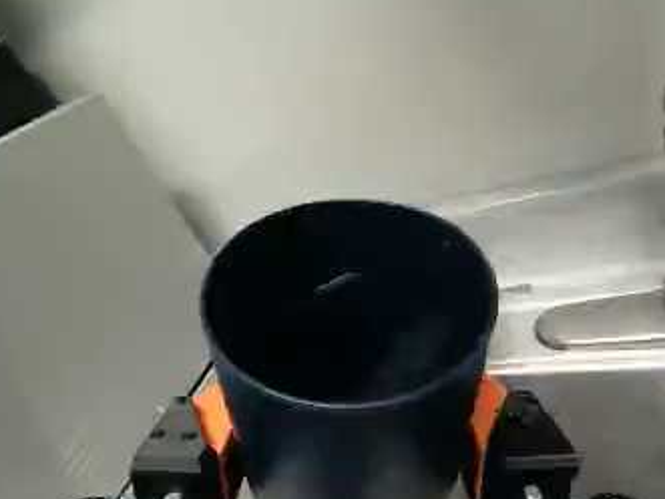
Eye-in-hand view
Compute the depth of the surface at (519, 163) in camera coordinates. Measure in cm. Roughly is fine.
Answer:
46 cm.
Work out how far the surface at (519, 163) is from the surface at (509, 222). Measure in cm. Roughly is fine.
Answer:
6 cm.
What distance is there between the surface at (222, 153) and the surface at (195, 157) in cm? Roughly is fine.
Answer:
4 cm.
